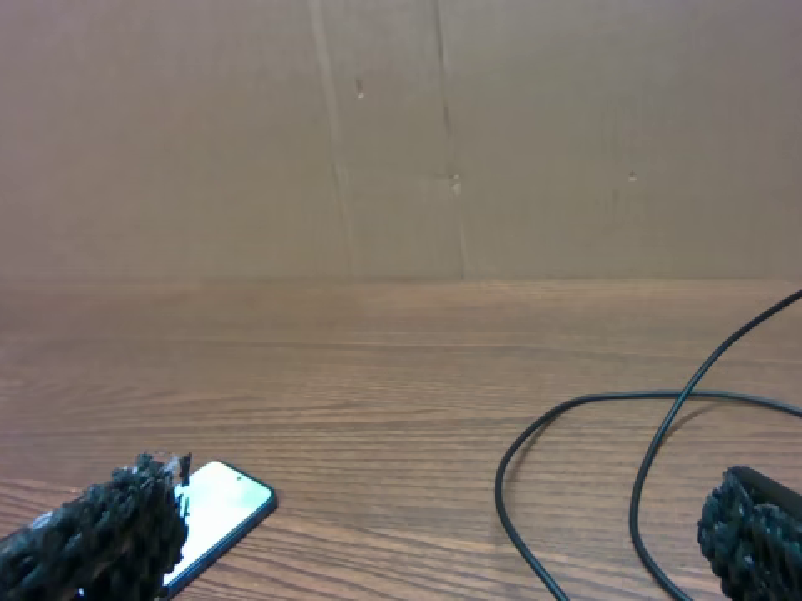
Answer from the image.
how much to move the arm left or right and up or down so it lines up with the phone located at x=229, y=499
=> Left by 14.9 cm, down by 19.5 cm.
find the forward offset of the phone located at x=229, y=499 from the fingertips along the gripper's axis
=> Approximately 19.3 cm.
